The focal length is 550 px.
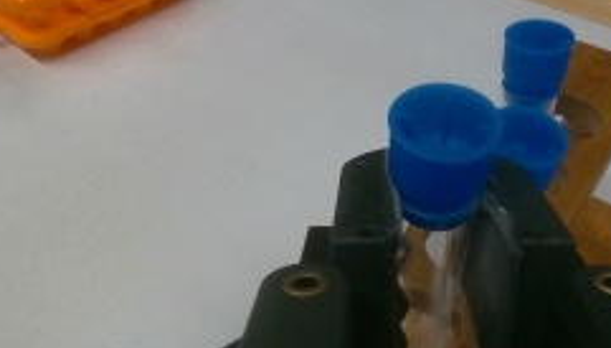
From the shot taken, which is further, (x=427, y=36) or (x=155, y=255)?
(x=427, y=36)

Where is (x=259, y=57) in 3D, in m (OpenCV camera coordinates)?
(-0.028, -0.074, 0.357)

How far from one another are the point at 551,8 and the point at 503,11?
2.65 inches

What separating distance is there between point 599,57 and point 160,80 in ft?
0.825

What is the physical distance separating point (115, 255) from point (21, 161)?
9.2 cm

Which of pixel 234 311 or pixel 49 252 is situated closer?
pixel 234 311

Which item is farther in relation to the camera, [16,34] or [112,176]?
[16,34]

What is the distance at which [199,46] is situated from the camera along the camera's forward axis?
14.60 inches

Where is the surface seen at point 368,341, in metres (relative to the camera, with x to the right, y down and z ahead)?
(0.009, 0.024, 0.079)

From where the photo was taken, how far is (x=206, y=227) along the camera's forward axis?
0.259 metres

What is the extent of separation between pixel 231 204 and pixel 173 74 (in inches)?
4.72

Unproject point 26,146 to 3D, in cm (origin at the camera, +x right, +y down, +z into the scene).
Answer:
(-14.7, -1.5, 31.3)

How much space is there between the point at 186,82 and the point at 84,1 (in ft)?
0.322

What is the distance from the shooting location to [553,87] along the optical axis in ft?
0.369

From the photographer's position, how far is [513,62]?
11.3 cm

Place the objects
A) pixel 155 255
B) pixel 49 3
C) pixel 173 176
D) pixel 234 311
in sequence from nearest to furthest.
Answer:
pixel 234 311
pixel 155 255
pixel 173 176
pixel 49 3

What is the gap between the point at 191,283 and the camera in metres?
0.237

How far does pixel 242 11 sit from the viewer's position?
40.0cm

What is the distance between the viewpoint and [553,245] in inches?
2.77

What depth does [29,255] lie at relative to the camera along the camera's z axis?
25.8 centimetres

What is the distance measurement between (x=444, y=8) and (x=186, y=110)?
19.5cm

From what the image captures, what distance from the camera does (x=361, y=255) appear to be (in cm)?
7.4

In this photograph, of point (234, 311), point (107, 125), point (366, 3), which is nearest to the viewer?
point (234, 311)
